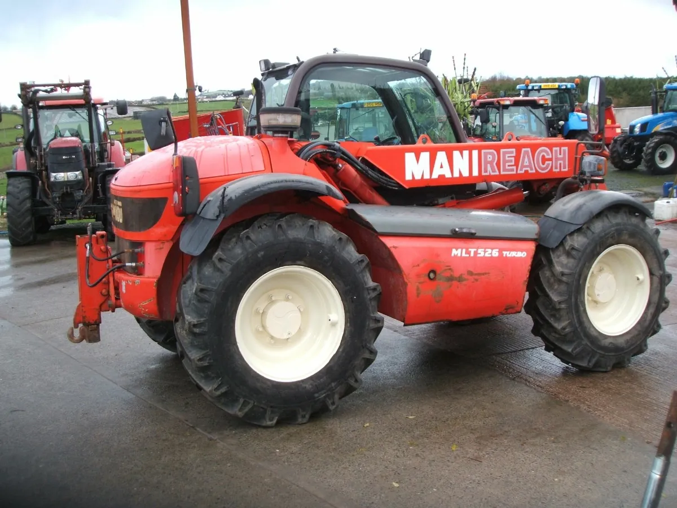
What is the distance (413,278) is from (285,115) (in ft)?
4.18

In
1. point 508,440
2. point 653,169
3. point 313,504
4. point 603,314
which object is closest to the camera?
point 313,504

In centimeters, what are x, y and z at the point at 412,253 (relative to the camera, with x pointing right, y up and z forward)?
(46, 0, 427)

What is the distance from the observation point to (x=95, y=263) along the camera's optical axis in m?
4.37

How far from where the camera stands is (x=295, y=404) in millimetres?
3969

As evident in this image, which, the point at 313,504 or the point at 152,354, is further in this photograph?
the point at 152,354

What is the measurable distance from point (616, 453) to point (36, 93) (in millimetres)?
11753

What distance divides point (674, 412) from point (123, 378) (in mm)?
3740

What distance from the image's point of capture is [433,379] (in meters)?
4.86

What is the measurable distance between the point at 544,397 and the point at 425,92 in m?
2.38

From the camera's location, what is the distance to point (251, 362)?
3.98 metres

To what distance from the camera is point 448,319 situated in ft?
14.7

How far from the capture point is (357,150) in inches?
187

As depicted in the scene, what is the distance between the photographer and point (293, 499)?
127 inches

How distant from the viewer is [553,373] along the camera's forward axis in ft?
16.1

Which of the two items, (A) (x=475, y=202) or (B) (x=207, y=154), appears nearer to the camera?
(B) (x=207, y=154)

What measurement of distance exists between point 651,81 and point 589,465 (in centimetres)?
3351

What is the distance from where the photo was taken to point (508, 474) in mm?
3451

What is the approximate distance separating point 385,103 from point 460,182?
814 millimetres

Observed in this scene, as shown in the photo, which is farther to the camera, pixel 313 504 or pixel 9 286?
pixel 9 286

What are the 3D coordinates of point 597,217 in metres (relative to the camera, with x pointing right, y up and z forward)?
(1.82, 0.25, 4.82)

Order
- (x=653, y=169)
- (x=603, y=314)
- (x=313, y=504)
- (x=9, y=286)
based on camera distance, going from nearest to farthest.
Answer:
(x=313, y=504)
(x=603, y=314)
(x=9, y=286)
(x=653, y=169)

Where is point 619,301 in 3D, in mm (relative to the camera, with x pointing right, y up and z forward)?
(2086, -349, 5105)
